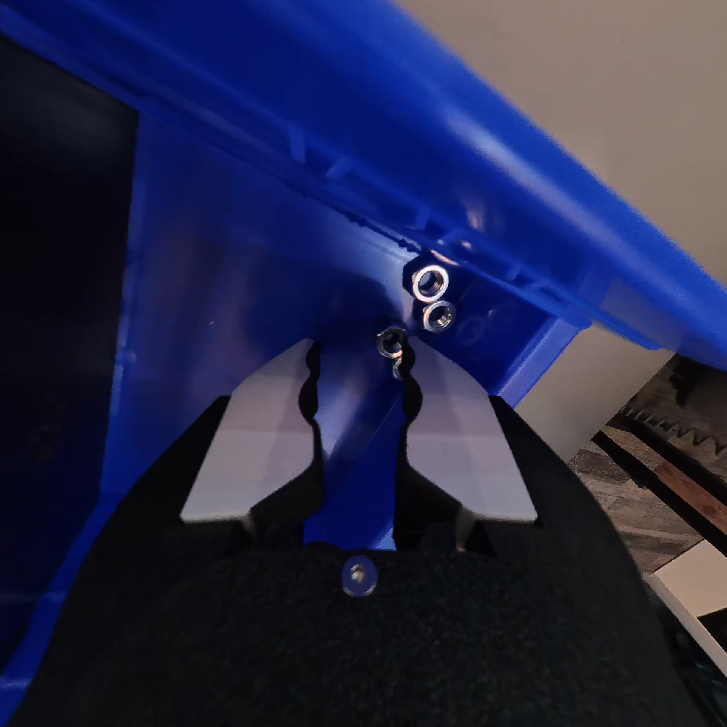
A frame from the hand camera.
1. How far is the spot at pixel (186, 479) from where the picture was taken? (Unit: inches) Reply in plain English.
Looks like 2.7in.
2. Tell me the depth offset from the spot at pixel (12, 380) to the spot at pixel (194, 266). (Unit: inches) Reply in plain English.
That's about 1.8in.
3. If you measured straight from the spot at pixel (538, 142) to the spot at pixel (186, 479) with a ruler, what would you get? (Unit: inches) Reply in plain English.
3.3in
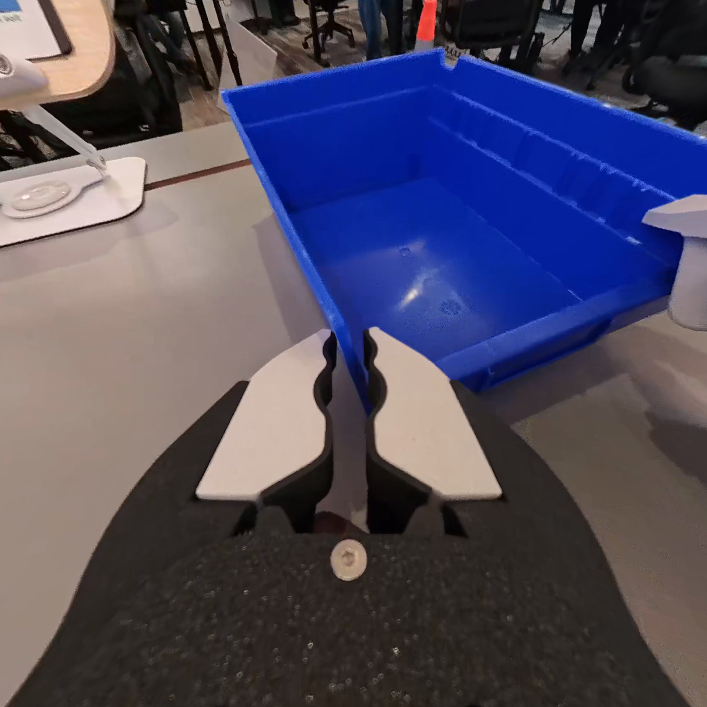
4. How far is the spot at pixel (703, 279) from where the picture was taken? (Unit: inches) Reply in plain English.
Looks like 5.7in.
5. Tell me the depth offset from the spot at pixel (495, 496) to the spot at pixel (110, 129). (Unit: inches) Reply in plain English.
That's about 50.3in.
6. If you measured straight from the spot at pixel (334, 525) to the spot at pixel (298, 244) with a ruler, what would you get? (Unit: inches) Reply in plain English.
5.5in
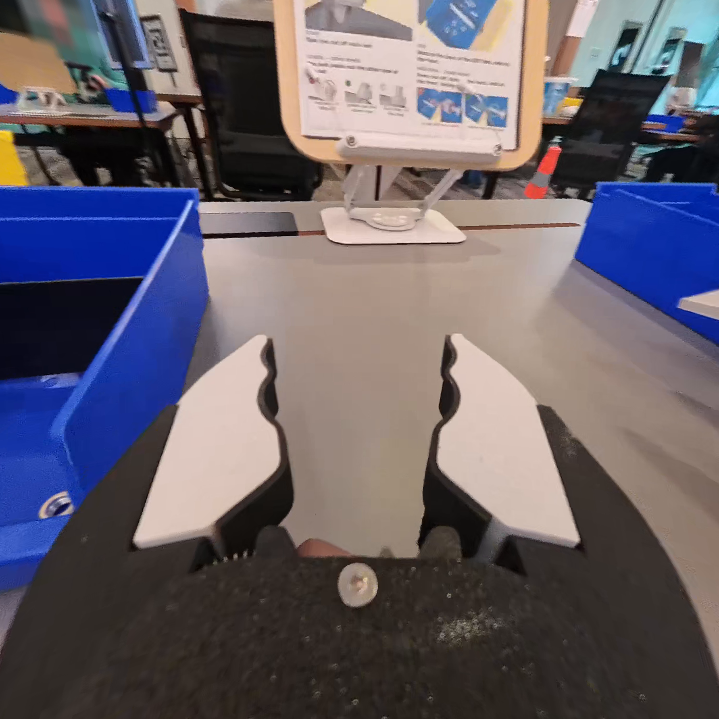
7. How far is the spot at pixel (63, 496) from where the picture was taken? (Unit: inches) Reply in plain English.
Looks like 7.1in.
8. Tell me the depth offset from the spot at pixel (353, 278) to the spot at pixel (255, 49). (Unit: inches) Reply in plain English.
That's about 34.0in.
9. If you measured straight from the spot at pixel (255, 49) to the spot at pixel (194, 149) with a ruler, what would you get? (Unit: inches) Reply in plain English.
43.5in
